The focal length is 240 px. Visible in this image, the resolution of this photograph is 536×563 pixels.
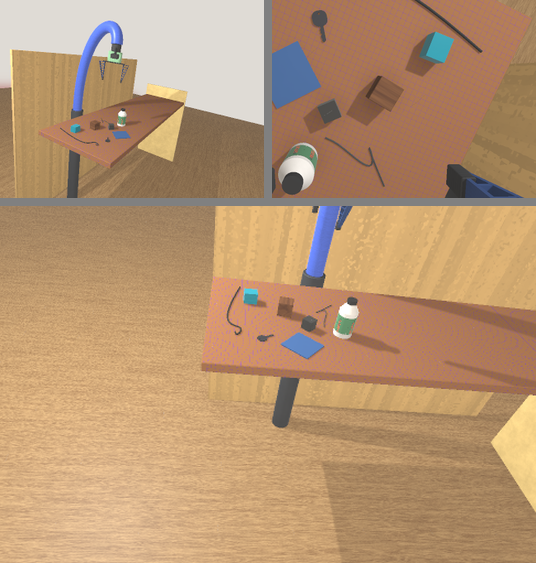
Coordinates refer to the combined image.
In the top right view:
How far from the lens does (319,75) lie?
1.391 feet

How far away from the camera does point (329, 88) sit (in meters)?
0.43

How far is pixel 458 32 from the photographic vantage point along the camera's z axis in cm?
48.6

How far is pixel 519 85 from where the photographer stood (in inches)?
32.18

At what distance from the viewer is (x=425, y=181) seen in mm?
508

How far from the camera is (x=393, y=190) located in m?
0.49

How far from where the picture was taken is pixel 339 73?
43.4 centimetres

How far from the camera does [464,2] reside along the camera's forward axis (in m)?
0.49

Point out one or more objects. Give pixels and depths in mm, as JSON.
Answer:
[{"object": "bottle", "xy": [298, 168], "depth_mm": 337}, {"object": "tile", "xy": [287, 74], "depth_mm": 404}, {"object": "cube", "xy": [329, 111], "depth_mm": 405}, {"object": "key", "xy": [320, 22], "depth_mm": 412}, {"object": "block", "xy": [384, 92], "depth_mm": 417}]

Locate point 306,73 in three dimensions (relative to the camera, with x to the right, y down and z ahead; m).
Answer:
(-0.182, -0.048, 0.414)
